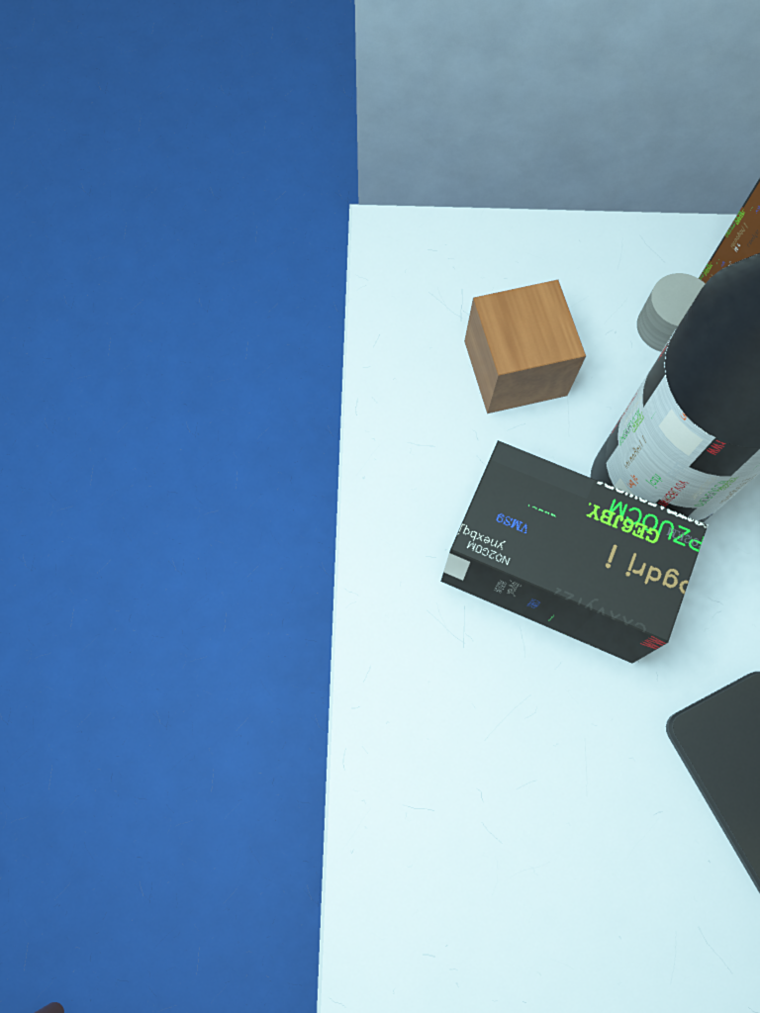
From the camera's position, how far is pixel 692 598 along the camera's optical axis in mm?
535

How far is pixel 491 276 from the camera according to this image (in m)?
0.61

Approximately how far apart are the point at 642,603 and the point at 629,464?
0.248 ft

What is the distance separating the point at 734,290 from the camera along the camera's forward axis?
36.3 centimetres

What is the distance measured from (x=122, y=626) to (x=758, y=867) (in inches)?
39.76

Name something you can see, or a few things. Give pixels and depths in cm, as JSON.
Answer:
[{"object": "cube", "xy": [522, 345], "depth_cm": 52.9}]

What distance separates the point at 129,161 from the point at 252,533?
727 mm

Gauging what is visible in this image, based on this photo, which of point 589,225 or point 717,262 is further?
point 589,225

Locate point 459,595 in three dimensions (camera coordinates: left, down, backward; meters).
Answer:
(-0.047, 0.053, -0.534)

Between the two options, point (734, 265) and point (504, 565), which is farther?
point (504, 565)

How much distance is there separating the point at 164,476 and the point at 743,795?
1.06 m

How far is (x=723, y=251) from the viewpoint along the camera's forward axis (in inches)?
22.37

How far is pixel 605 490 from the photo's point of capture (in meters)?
0.48

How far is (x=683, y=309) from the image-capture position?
1.843 ft

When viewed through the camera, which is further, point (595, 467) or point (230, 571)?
point (230, 571)

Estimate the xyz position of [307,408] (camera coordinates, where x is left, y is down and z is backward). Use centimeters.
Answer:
(11.5, -15.6, -142.5)

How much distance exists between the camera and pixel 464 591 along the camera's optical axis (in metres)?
0.53

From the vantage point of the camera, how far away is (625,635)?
0.48 meters
